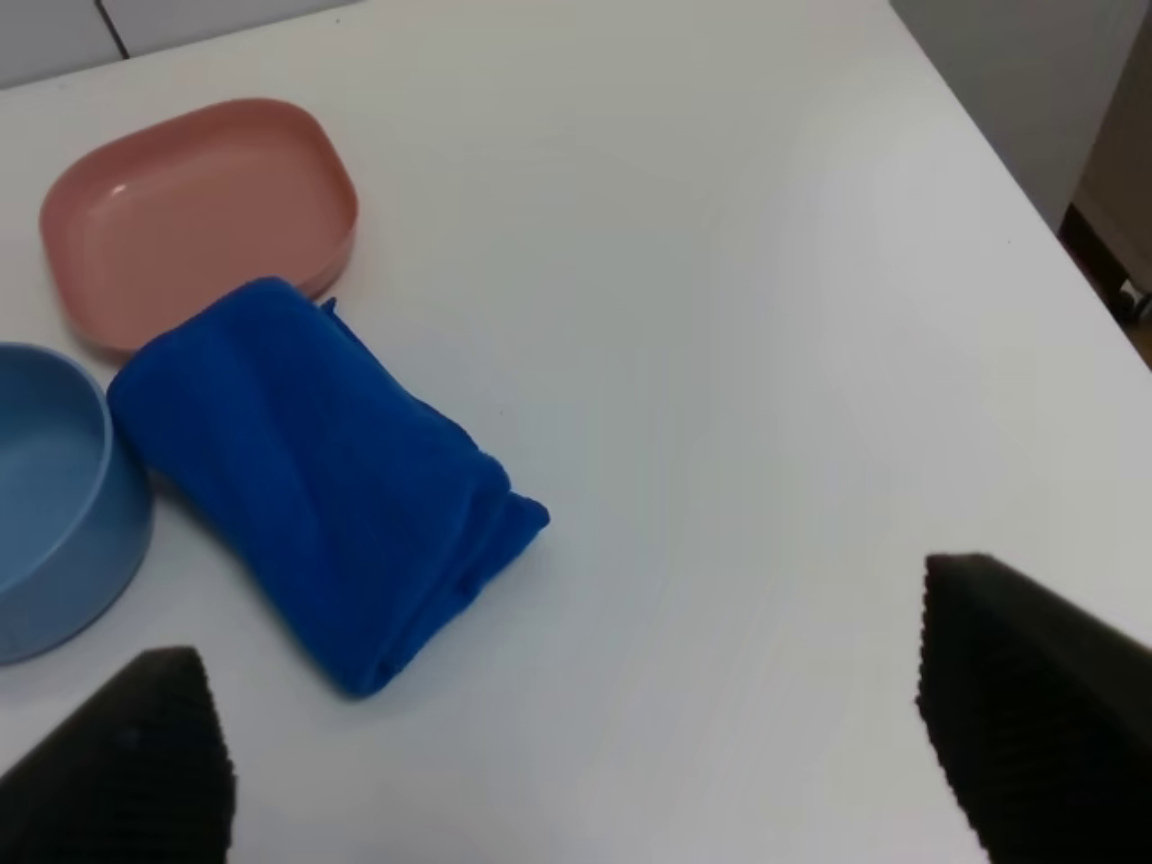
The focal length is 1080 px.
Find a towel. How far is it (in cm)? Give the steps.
Position in the image: (362, 504)
Edge pixels: (234, 547), (397, 384)
Span in the image = sqrt((397 - 234)^2 + (547 - 384)^2) = 231 px
True span: about 7.9 cm
Distance = focal length * true span / span in the image = 1080 * 7.9 / 231 = 36.9 cm
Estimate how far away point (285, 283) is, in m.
0.419
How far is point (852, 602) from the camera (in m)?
0.363
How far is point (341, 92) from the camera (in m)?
0.564
